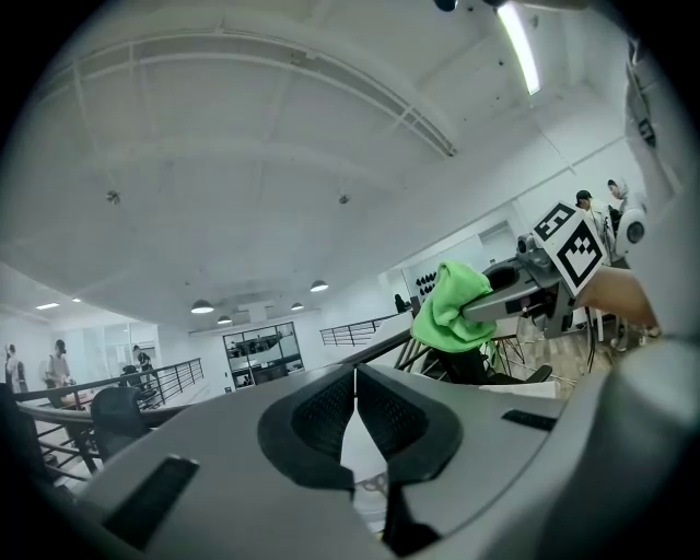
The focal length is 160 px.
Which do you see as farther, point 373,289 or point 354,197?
point 373,289

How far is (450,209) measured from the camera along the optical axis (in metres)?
2.734

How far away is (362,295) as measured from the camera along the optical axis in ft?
18.832

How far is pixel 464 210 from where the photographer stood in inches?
99.83

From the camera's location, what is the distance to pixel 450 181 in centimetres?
259.0

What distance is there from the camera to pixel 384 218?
3897mm

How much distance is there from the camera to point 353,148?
7.379 ft

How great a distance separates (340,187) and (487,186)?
268.3 cm

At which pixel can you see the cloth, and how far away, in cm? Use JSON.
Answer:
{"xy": [451, 306], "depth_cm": 20.6}

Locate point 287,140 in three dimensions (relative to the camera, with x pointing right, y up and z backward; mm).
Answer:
(-923, 1995, -1822)

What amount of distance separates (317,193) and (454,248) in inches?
163.60

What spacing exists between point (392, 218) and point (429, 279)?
105.61 inches

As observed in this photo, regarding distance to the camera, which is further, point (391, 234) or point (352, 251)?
point (352, 251)

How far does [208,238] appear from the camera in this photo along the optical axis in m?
2.922

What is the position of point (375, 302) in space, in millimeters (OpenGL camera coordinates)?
(754, -683, -5321)

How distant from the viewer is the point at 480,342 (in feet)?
0.646

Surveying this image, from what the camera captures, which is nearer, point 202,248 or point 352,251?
point 202,248

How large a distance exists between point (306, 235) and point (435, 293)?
4.369m
